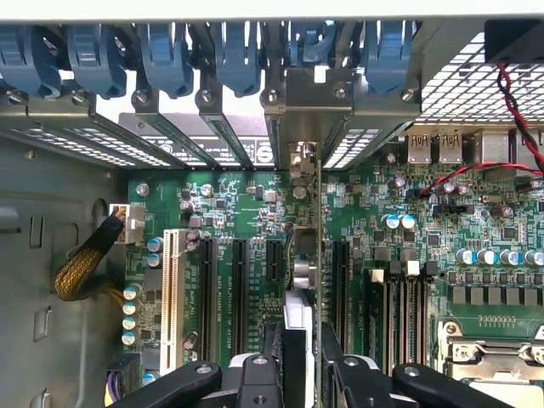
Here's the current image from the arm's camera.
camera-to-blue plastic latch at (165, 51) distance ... 8.8 cm
